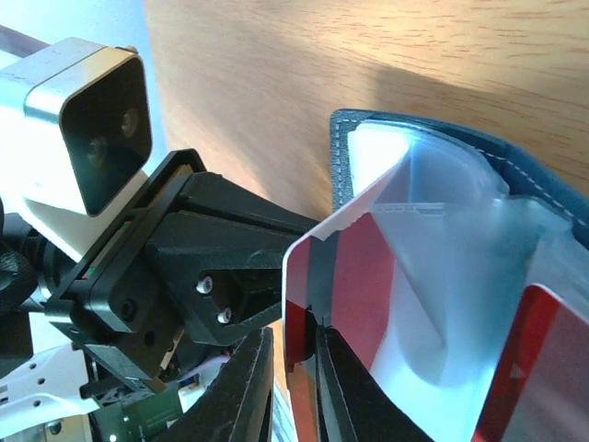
Which lies at a shorter distance from the camera: the surface at <121, 358> or the card at <354, 276>? the card at <354, 276>
Depth-wise, the surface at <68, 34> or the surface at <70, 53>: which comes first? the surface at <70, 53>
Judge whether the surface at <141, 345> lies more than 300 millimetres away from the camera. no
